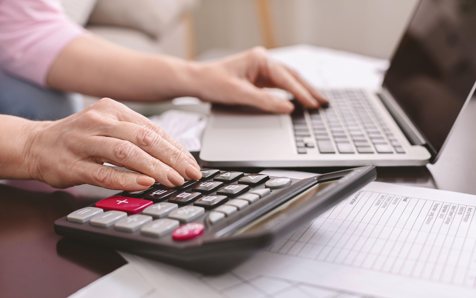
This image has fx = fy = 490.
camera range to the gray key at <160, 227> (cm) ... 25.1
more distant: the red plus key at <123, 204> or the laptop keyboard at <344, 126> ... laptop keyboard
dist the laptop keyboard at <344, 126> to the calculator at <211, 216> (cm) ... 21.1
